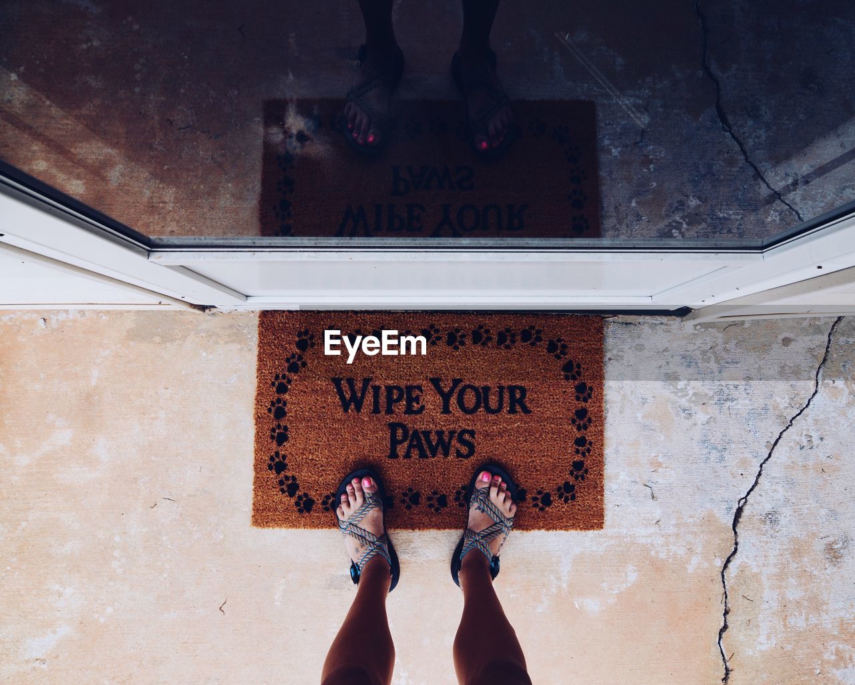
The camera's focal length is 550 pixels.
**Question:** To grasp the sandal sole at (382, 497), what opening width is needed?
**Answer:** 10.1 centimetres

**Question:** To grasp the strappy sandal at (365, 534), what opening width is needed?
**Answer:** 8.9 centimetres

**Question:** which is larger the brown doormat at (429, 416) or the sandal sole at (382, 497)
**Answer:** the brown doormat

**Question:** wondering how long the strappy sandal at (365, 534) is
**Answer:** 25.0 centimetres

